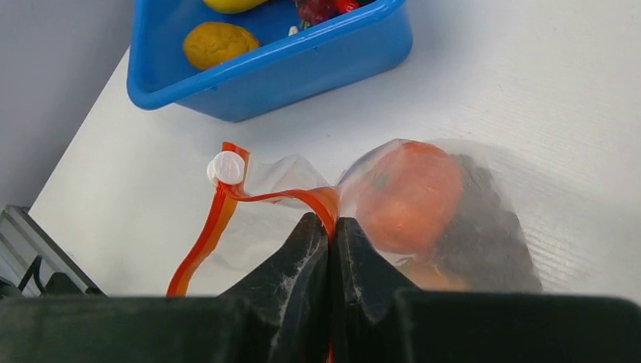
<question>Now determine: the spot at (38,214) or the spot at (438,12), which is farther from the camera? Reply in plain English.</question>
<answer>The spot at (38,214).</answer>
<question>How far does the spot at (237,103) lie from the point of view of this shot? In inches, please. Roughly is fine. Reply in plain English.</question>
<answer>About 19 in from the camera.</answer>
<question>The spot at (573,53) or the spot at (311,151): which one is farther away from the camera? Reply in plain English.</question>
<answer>the spot at (311,151)</answer>
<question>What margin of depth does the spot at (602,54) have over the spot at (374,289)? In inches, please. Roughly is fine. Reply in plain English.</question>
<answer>About 11 in further away.</answer>
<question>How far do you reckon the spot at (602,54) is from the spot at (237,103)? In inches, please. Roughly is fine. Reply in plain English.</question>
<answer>The distance is about 14 in.</answer>
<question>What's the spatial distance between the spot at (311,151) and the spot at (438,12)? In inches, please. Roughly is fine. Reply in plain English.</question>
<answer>Roughly 8 in.</answer>
